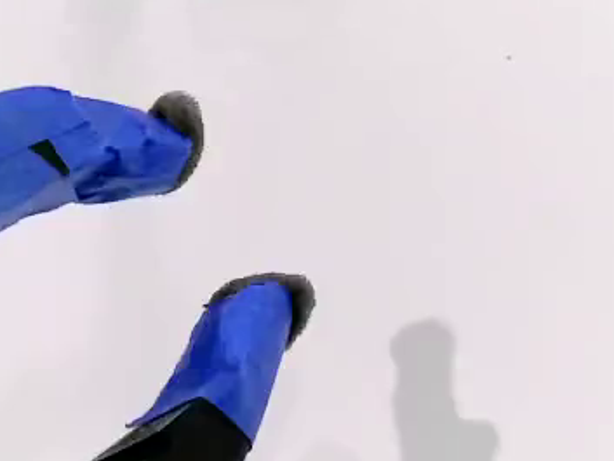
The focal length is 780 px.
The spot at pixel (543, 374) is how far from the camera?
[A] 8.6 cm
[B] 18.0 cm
[B] 18.0 cm
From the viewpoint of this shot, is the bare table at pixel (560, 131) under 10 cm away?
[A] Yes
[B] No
[B] No
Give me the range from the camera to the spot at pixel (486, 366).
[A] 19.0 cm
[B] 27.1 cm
[A] 19.0 cm
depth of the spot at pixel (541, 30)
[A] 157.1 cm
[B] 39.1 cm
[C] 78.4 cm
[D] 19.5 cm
[D] 19.5 cm
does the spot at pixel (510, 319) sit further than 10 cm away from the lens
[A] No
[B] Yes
[B] Yes
